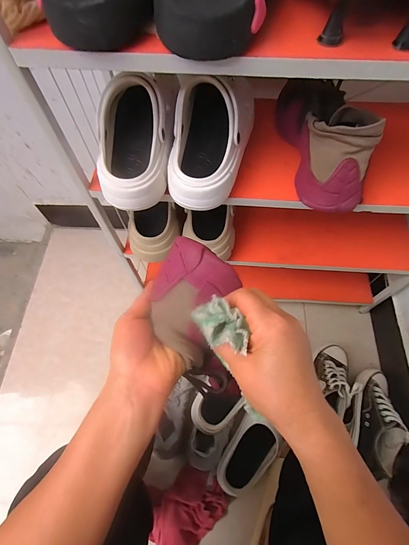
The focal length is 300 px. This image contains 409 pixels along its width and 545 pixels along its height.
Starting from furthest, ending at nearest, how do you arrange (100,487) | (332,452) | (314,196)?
(314,196), (100,487), (332,452)

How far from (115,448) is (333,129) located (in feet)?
1.309

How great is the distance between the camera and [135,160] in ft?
1.391

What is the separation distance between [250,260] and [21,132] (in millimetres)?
592

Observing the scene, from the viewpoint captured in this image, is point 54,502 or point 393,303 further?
point 393,303

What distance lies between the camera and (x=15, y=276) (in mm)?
1051

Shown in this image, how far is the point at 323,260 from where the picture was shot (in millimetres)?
630

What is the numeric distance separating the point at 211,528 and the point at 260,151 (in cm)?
76.0

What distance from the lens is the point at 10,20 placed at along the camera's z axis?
27.8cm

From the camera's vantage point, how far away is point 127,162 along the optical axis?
0.422 m

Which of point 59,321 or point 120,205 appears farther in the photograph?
point 59,321

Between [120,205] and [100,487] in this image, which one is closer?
[100,487]

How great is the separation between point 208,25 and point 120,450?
349 millimetres

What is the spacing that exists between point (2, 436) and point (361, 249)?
3.127ft

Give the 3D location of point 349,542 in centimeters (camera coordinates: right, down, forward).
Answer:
(10.2, 18.9, 20.7)

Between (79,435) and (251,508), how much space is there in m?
0.564

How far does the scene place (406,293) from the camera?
0.686 metres

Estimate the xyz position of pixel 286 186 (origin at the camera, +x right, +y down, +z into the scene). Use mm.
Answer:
(126, -132, 451)

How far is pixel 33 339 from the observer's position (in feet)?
2.660

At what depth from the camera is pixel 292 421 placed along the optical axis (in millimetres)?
215

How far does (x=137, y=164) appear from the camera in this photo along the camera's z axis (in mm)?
422

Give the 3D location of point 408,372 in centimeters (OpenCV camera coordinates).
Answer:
(45.9, 22.6, 66.6)

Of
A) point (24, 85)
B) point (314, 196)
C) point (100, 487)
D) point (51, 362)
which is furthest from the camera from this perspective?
point (51, 362)
